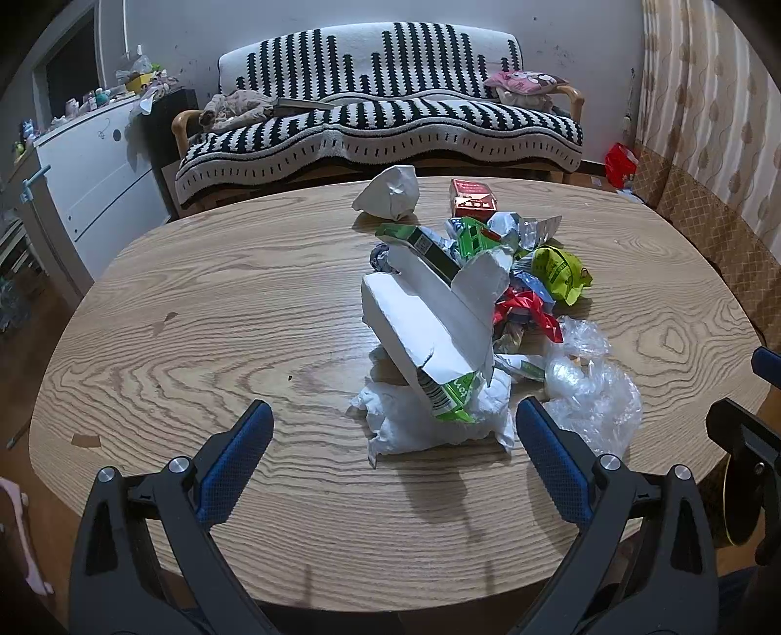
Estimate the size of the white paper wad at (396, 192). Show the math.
Physical size ≈ 6.5 cm
Edges: (368, 183), (418, 200)
Apparent size = √((418 - 368)² + (200 - 183)²) = 53 px
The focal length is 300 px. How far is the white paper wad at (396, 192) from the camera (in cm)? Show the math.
Depth = focal length · physical size / apparent size = 300 · 6.5 / 53 = 36.8 cm
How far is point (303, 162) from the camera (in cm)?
90.6
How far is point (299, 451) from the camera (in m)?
0.19
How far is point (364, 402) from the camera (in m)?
0.20
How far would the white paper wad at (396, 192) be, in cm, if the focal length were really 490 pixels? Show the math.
Depth = focal length · physical size / apparent size = 490 · 6.5 / 53 = 60.1 cm
